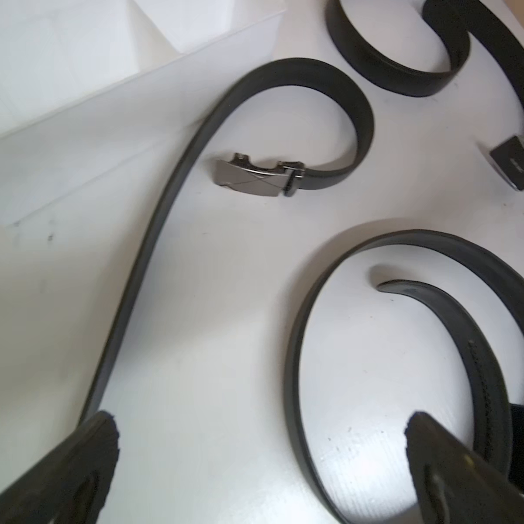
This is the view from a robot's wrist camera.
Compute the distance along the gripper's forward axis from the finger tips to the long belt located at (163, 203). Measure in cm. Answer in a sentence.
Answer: In the pointing direction, the distance still to close between the jaws and the long belt located at (163, 203) is 17.9cm.
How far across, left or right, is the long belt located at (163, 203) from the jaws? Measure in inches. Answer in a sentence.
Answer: Seen from the wrist camera, the long belt located at (163, 203) is offset from the fingertips by 3.3in to the left.
